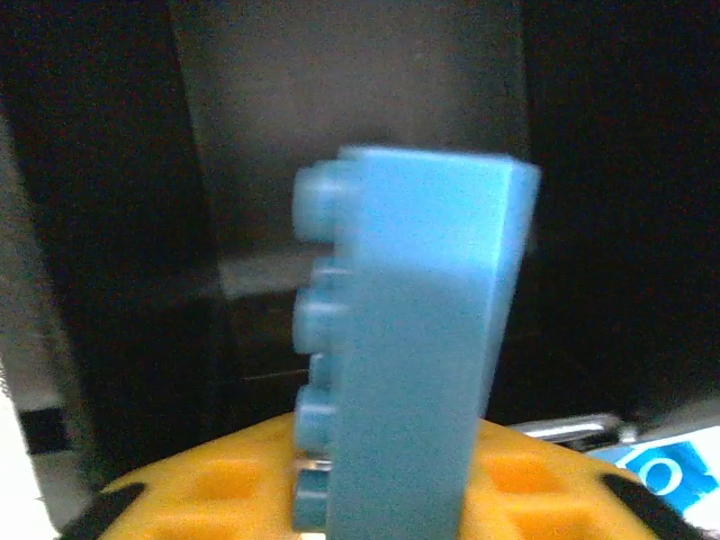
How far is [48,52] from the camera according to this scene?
2.51 inches

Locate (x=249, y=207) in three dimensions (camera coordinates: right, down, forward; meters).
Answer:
(-0.034, -0.019, 0.131)

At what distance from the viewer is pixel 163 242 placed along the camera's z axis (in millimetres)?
96

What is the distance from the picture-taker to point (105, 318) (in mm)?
68

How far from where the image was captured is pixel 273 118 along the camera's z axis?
0.127m

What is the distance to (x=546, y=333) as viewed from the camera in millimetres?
138

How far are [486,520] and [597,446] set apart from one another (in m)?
0.066

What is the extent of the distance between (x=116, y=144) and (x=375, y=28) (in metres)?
0.080

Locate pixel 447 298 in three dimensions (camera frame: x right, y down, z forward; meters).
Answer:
(0.009, 0.003, 0.050)

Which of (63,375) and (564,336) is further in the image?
(564,336)

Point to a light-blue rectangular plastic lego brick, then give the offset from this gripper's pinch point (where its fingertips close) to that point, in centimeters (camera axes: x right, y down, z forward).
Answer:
(416, 349), offset (0.4, -2.5, -4.2)

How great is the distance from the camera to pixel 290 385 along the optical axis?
13.5cm

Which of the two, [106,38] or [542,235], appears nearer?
[106,38]

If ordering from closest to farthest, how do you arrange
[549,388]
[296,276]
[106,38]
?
[106,38] → [549,388] → [296,276]

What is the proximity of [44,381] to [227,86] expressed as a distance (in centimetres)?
9.4

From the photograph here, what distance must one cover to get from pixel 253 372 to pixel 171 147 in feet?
0.242

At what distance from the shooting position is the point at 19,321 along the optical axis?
0.058 m

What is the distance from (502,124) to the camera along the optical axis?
0.132 meters
